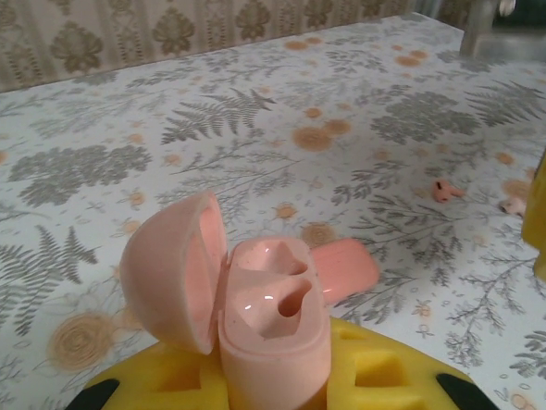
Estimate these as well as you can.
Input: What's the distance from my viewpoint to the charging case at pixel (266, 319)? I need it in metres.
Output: 0.071 metres
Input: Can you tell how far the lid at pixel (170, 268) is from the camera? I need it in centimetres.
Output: 6.0 centimetres
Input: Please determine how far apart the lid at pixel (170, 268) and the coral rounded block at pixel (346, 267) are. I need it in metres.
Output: 0.213 metres
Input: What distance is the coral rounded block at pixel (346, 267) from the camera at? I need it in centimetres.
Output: 25.9 centimetres
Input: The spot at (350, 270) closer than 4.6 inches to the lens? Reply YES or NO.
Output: NO
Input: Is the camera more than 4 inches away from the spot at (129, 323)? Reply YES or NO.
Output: YES
